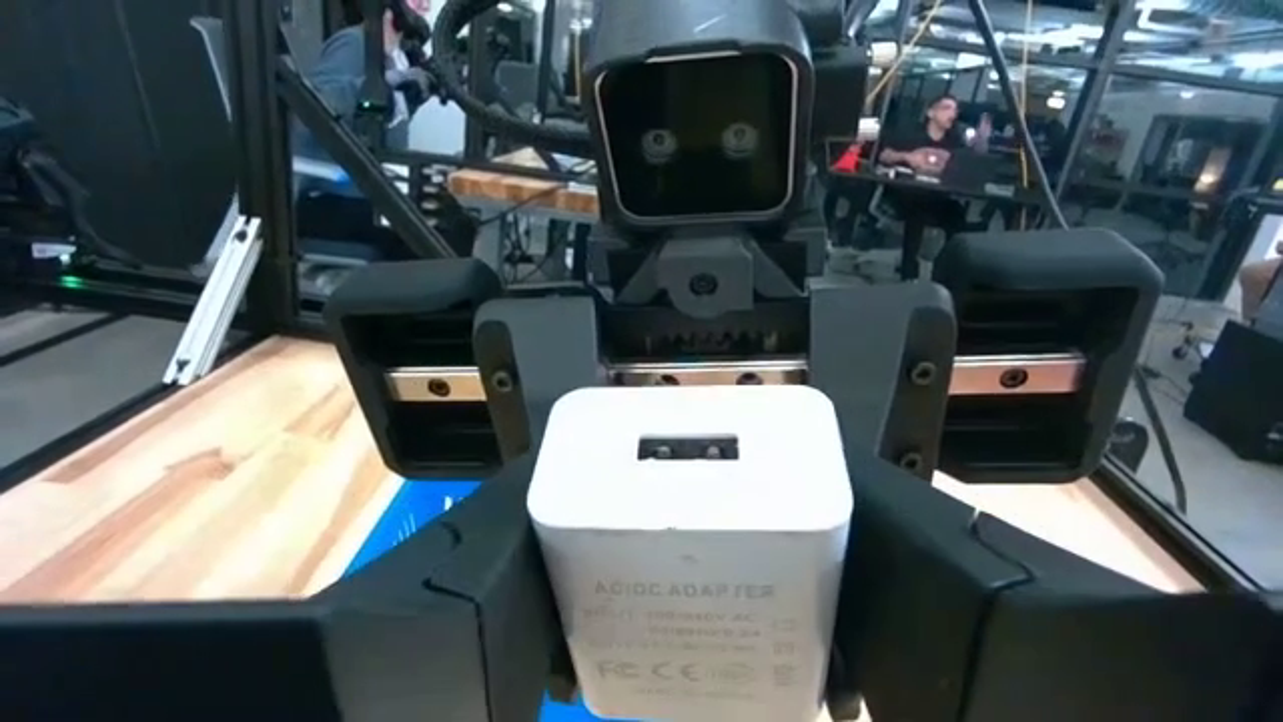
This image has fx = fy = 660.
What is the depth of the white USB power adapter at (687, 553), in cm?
7.5
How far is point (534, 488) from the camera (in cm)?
8.0
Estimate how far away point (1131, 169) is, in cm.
409.3
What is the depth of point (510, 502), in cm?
7.9
